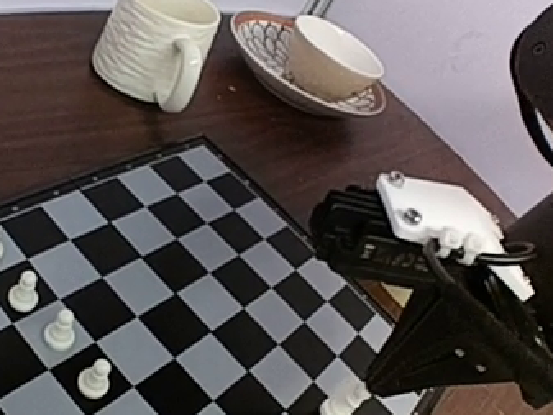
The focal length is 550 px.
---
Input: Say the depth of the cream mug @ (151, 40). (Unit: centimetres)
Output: around 44.0 cm
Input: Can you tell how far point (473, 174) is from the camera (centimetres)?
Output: around 75.3 cm
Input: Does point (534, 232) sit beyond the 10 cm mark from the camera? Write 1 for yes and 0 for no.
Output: 1
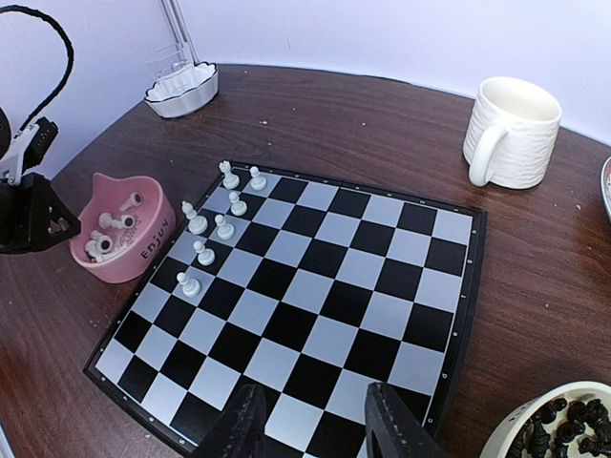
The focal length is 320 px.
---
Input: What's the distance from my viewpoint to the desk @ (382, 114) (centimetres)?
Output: around 41.1 cm
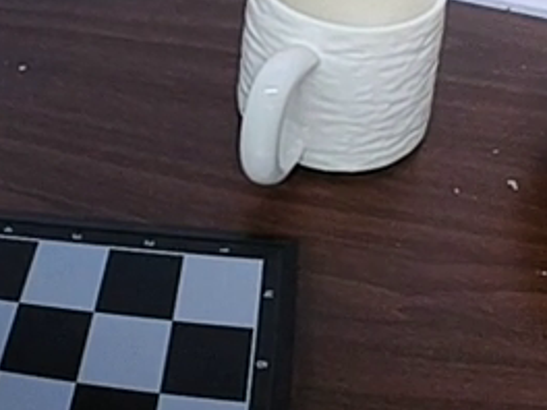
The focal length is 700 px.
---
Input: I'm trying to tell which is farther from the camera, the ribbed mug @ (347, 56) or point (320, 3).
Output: point (320, 3)
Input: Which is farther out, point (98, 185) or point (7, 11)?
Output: point (7, 11)
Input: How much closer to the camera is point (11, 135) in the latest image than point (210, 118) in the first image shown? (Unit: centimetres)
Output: 16.1 cm
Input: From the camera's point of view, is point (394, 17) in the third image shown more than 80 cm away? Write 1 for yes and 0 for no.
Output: 0
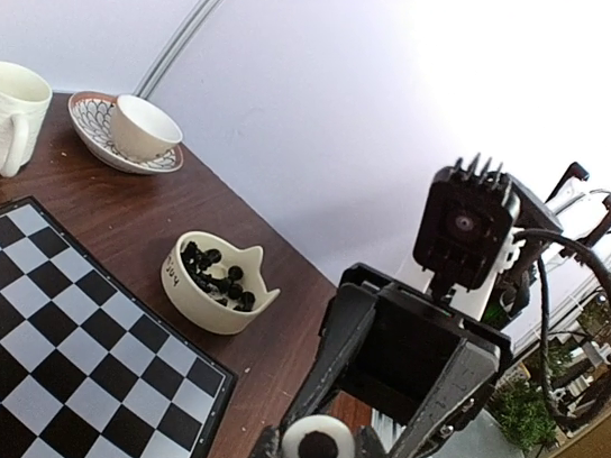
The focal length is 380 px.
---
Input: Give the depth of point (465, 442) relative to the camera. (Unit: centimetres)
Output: around 57.4 cm
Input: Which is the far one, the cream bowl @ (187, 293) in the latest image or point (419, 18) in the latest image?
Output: point (419, 18) in the latest image
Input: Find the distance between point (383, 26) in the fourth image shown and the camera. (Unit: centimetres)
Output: around 66.0 cm
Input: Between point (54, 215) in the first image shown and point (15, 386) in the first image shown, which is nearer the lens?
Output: point (15, 386) in the first image shown
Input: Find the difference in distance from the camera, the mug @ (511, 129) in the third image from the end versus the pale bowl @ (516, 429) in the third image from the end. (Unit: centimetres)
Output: around 11.1 cm
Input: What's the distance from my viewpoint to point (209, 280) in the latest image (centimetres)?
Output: around 42.7 cm
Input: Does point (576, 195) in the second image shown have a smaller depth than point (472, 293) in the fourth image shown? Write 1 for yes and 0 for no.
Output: 0
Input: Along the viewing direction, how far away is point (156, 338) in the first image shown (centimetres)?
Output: around 29.4 cm
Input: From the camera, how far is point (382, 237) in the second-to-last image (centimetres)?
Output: around 32.3 cm
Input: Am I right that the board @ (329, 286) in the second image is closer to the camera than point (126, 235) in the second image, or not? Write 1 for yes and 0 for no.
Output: 1
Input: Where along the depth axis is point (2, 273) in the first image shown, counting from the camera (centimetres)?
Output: around 27.2 cm
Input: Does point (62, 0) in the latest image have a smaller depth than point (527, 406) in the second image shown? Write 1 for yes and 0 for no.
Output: 0
